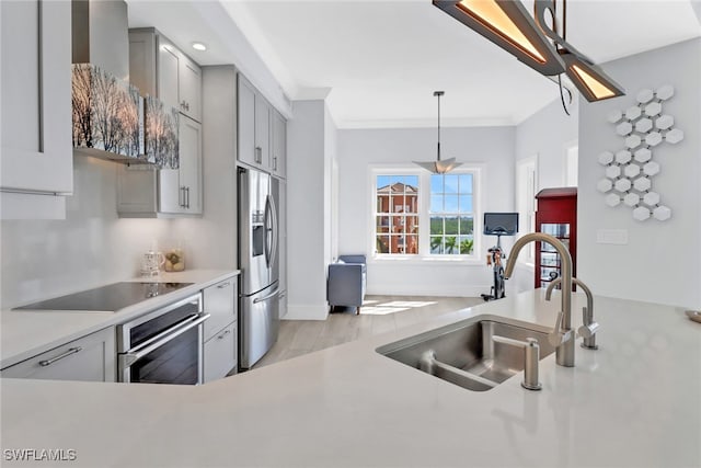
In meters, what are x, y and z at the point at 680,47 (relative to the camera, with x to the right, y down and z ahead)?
(2.69, -1.52, 2.97)

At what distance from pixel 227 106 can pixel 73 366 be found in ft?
7.24

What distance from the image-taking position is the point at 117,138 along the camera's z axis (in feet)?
6.09

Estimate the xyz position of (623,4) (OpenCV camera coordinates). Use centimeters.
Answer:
(194, -163, 260)

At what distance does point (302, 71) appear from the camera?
12.7 ft

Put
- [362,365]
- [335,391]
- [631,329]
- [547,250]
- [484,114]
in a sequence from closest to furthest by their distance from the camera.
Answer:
[335,391], [362,365], [631,329], [547,250], [484,114]

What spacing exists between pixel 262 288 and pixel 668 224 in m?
3.50

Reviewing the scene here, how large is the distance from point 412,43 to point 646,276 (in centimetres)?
289

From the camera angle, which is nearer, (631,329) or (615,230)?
(631,329)

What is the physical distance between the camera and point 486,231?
537 cm

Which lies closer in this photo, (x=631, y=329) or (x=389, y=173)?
(x=631, y=329)

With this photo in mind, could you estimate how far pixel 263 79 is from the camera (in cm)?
339

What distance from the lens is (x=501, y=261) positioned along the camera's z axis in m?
5.44

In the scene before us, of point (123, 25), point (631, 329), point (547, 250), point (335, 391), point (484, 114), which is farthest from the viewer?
point (484, 114)

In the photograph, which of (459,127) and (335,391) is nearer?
(335,391)

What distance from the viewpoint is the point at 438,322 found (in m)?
1.47

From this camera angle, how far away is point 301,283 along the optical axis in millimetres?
4496

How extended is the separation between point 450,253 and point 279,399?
5555 millimetres

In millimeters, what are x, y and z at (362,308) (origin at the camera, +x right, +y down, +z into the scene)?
(161, 1040, 5098)

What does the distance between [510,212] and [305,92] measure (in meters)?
3.66

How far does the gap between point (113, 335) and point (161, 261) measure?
49.5 inches

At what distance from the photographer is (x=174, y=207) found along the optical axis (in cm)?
257

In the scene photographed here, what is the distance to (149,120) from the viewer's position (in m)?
2.10
